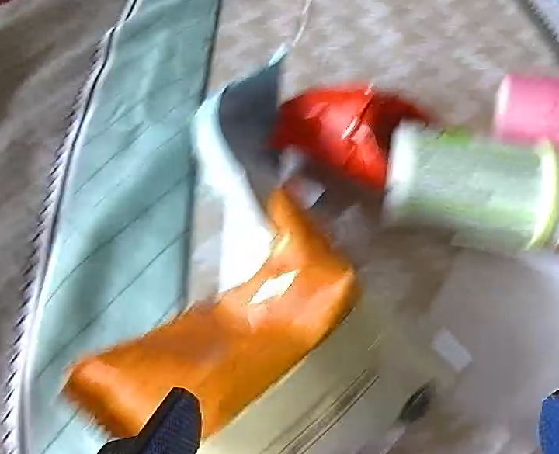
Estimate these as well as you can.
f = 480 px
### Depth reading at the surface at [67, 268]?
~231 millimetres.

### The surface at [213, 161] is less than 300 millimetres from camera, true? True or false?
True.

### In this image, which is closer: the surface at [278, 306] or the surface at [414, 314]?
The surface at [278, 306].

